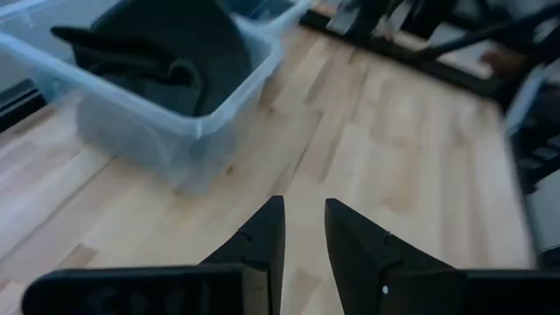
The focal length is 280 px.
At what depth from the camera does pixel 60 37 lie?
29.1cm

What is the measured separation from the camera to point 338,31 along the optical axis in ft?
2.075

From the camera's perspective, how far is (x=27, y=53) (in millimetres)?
259

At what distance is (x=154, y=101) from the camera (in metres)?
0.324

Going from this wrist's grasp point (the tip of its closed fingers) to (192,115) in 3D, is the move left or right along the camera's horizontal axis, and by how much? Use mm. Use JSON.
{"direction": "left", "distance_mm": 109}

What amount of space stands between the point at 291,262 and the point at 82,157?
0.948 ft

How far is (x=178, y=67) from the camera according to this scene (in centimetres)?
32.0

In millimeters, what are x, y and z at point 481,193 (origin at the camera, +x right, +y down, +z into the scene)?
(309, 52, 435)

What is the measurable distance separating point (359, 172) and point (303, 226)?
12.7 centimetres

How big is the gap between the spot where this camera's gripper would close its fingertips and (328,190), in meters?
0.286

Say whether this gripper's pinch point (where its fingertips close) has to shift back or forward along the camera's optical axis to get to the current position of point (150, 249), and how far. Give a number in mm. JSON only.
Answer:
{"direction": "forward", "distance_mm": 193}

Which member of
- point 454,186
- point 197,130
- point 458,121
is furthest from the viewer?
point 458,121

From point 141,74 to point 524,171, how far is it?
614mm

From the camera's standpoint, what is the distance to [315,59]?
57.5 centimetres

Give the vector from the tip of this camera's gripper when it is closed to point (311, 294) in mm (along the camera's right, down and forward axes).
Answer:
(22, 126, 195)

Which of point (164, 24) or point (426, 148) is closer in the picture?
point (164, 24)

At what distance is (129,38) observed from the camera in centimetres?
30.9

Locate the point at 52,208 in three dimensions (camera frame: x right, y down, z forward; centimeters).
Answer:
(-25.4, 5.4, 30.9)

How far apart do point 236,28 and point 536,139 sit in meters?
0.748

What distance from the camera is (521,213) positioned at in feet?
1.396

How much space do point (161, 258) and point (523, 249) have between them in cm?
46.9

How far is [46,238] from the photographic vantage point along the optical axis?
0.955 feet

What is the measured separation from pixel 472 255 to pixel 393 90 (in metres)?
0.326

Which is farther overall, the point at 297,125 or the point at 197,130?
the point at 297,125

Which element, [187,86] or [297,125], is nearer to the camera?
[187,86]

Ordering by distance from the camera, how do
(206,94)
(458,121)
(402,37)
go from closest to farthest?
1. (206,94)
2. (458,121)
3. (402,37)

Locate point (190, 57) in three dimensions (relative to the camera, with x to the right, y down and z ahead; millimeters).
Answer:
(-108, -121, 332)
